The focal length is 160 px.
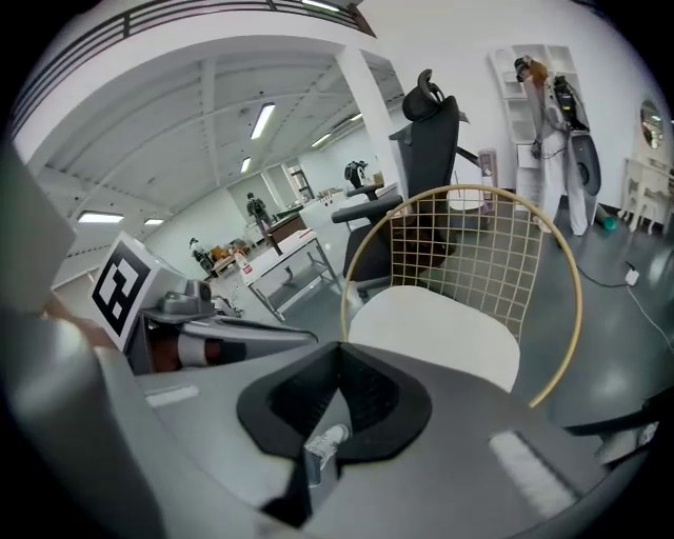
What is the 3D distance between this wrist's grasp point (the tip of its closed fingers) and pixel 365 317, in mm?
356

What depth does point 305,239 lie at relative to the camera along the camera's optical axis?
129.3 cm

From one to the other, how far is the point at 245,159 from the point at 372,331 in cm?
507.5

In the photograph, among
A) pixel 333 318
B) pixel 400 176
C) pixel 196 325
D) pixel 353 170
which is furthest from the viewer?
pixel 353 170

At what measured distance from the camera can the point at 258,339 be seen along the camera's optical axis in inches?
3.96

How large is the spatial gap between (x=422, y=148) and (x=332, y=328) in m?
1.190

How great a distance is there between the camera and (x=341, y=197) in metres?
4.468

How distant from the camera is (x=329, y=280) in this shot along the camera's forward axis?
5.222ft

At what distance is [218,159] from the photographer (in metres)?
2.967

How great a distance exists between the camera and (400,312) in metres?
0.412

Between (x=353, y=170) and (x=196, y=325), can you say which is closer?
(x=196, y=325)

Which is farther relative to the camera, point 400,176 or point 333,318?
point 400,176

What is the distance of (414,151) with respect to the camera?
687mm

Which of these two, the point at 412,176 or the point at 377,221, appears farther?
the point at 412,176

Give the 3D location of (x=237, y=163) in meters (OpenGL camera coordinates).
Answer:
(-3.088, 3.106, -3.815)

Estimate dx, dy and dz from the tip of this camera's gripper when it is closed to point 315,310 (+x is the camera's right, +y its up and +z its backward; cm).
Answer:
(-20.3, -32.0, -121.8)

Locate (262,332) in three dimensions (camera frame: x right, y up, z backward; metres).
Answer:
(-0.058, -0.049, -0.108)

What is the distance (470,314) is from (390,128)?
2.138 m

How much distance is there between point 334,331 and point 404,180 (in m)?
1.897

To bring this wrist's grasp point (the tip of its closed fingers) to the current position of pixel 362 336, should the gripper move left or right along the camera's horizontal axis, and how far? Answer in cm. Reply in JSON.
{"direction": "right", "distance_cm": 6.7}

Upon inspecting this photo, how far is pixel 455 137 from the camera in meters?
0.346

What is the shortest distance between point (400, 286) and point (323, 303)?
96.4 centimetres

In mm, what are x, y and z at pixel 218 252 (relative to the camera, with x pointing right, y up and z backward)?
(-4017, 478, -4512)

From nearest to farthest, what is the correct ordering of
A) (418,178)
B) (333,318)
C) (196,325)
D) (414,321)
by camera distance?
1. (196,325)
2. (414,321)
3. (418,178)
4. (333,318)

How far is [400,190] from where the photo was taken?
183.8 centimetres

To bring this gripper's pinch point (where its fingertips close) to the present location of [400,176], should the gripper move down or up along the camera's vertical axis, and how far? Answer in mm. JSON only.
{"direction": "up", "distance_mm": 1169}

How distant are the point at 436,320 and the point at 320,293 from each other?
123.2 cm
